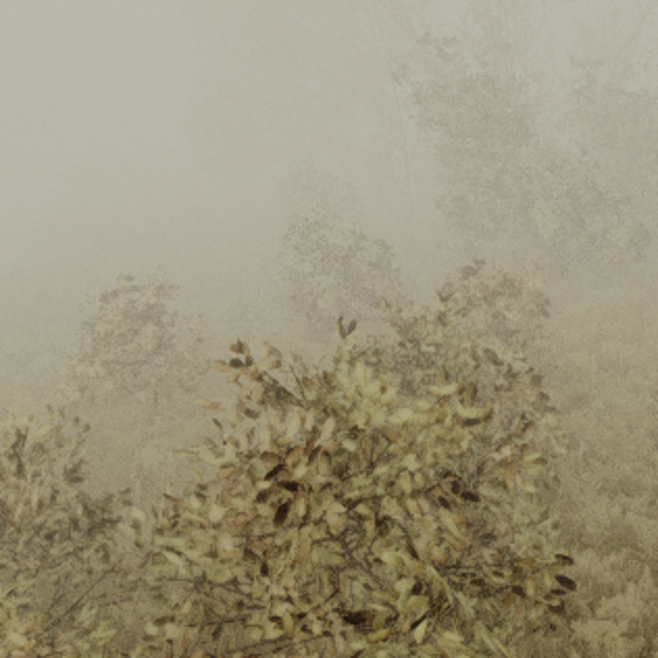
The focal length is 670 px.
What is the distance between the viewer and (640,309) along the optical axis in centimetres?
1270

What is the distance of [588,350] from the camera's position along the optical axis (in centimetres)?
1117

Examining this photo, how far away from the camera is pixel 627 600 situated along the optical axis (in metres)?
6.08

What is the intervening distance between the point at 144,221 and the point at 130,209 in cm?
461

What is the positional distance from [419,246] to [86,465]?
14505 mm

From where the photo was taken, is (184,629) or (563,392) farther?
(563,392)

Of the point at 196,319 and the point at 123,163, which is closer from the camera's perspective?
the point at 196,319

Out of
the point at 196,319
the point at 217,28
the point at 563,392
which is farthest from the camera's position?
the point at 217,28

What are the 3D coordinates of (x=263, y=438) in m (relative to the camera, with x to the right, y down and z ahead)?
(-0.35, 0.61, 4.35)

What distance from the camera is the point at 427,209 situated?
26676 mm

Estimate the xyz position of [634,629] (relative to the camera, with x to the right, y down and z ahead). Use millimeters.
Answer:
(2730, 2616, 6077)

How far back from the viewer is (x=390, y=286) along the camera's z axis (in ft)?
48.9

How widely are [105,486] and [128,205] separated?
1126 inches

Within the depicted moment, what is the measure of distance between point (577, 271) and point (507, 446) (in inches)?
508

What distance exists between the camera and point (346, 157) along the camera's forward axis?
34.9m

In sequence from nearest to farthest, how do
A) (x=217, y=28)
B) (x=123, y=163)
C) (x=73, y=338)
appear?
(x=73, y=338) < (x=217, y=28) < (x=123, y=163)

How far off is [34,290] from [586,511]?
16.9 metres

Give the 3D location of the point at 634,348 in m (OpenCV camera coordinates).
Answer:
(5.12, 0.35, 10.70)

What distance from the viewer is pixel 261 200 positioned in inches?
1369

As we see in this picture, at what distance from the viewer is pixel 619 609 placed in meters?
6.10

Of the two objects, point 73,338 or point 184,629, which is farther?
point 73,338
